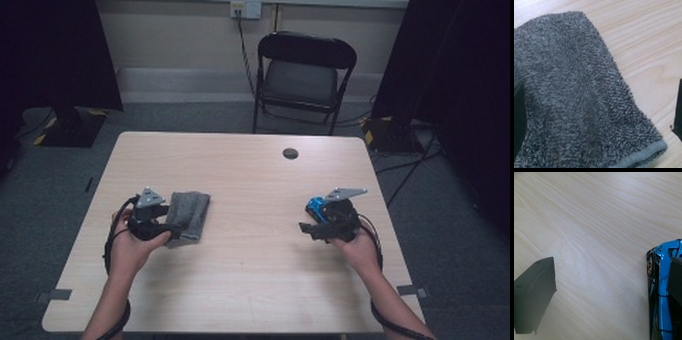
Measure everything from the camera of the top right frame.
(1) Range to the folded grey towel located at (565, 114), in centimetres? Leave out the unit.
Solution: 13.9
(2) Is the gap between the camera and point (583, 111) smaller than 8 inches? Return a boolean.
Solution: true
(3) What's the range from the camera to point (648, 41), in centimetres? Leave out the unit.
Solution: 23.4
